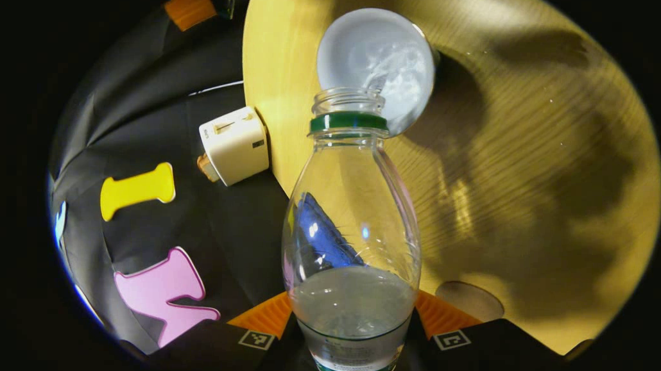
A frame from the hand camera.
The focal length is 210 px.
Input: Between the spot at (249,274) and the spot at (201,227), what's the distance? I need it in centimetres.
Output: They're about 17.6 centimetres apart.
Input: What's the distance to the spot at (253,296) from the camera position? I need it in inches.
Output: That's 14.0 inches.
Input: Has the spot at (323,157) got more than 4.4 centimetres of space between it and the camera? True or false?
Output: true
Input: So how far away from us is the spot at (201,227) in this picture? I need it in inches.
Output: It's 16.6 inches away.
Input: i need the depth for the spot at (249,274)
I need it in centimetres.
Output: 38.7 centimetres, roughly.
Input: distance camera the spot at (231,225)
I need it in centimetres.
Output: It's about 45.4 centimetres away.
